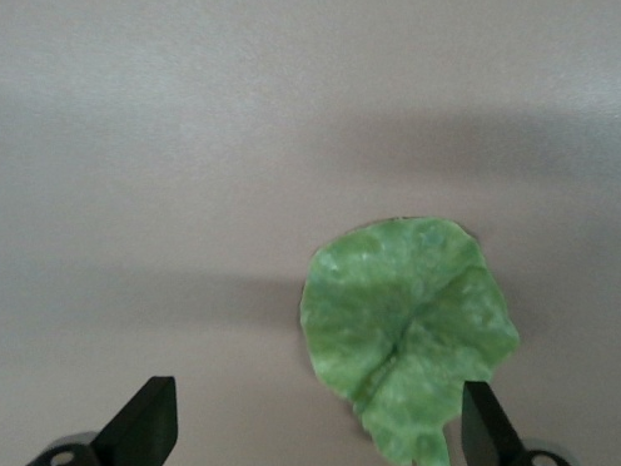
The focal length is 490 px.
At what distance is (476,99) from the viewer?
0.759 feet

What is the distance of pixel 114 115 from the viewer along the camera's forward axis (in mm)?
249

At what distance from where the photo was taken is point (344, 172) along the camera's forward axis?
0.25 m

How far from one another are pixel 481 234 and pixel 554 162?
5.1 cm

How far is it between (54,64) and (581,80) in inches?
10.18

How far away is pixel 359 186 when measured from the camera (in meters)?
0.25

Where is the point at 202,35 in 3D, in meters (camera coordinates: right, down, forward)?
(-0.052, -0.095, 0.236)

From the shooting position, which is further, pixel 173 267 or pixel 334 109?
pixel 173 267

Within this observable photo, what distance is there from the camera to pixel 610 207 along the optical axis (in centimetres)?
23.7

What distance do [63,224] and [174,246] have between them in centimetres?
5.9

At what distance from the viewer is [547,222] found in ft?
0.79

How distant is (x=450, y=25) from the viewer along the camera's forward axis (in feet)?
0.74

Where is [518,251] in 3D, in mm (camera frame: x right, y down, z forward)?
(110, 10, 247)

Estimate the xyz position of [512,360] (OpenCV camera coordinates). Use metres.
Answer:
(0.112, 0.070, 0.261)

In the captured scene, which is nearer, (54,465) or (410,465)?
(54,465)

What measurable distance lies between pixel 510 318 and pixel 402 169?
0.10 meters

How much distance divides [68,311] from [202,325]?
0.07 meters

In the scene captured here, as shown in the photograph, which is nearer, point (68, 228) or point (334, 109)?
point (334, 109)

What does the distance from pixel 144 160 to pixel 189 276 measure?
0.06 meters

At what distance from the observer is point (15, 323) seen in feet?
0.92

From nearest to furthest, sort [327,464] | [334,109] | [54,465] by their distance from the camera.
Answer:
[54,465] → [334,109] → [327,464]

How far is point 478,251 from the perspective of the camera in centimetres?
24.7

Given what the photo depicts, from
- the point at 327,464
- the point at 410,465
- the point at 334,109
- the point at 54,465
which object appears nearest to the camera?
the point at 54,465
